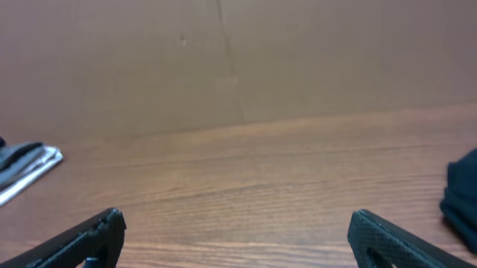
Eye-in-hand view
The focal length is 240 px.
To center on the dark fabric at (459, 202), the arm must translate right.
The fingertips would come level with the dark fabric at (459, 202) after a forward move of 0.155 m.
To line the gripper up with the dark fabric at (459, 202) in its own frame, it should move 0.263 m right and 0.121 m down.
